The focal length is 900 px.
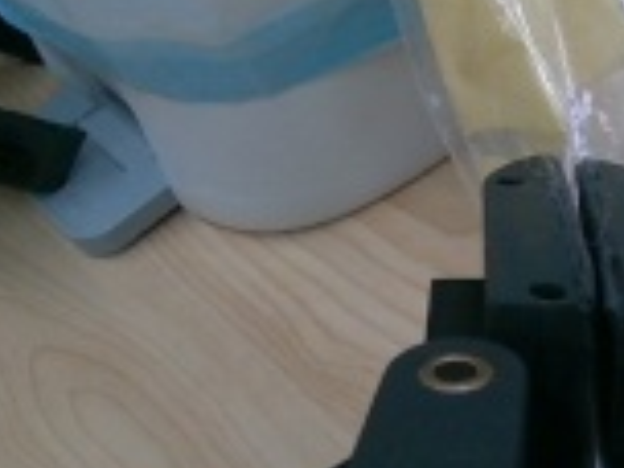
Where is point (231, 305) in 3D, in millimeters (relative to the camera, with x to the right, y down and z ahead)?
(-24, 23, 295)

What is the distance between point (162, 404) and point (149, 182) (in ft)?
0.248

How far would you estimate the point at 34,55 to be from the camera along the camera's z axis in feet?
1.248

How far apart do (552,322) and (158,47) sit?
0.176 meters

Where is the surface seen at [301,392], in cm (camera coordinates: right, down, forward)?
(-0.2, 4.6, 27.1)

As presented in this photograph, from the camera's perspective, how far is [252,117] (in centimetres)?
25.9

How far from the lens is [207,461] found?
10.36 inches

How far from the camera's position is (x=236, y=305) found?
29.5 centimetres

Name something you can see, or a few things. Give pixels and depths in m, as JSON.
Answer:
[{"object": "bin", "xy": [244, 22], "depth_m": 0.225}]

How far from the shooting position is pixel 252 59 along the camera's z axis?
237 mm

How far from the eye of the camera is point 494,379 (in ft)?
0.230

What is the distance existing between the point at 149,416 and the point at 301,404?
1.73 inches

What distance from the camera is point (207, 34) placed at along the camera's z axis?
22.6cm

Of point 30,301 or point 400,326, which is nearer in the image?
point 400,326

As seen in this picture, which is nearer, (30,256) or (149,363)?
(149,363)

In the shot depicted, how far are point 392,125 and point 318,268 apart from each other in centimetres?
5.3

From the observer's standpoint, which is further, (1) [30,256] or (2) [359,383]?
(1) [30,256]

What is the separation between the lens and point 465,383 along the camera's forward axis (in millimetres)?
71
